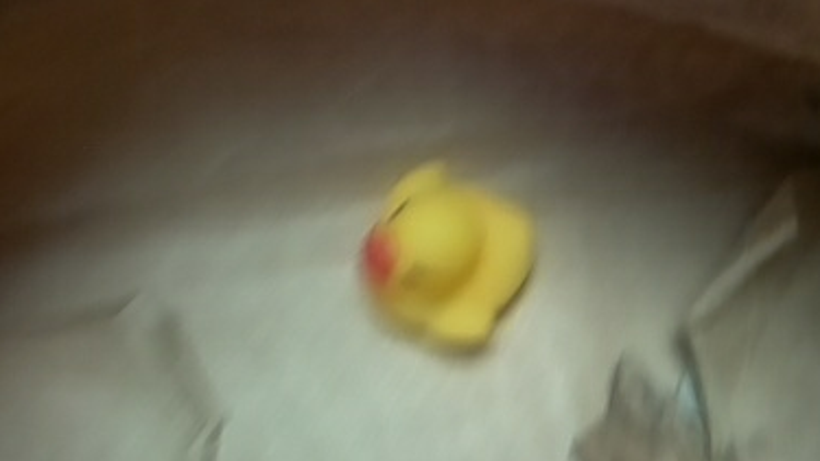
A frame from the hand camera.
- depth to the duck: 133 mm
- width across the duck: 31 mm
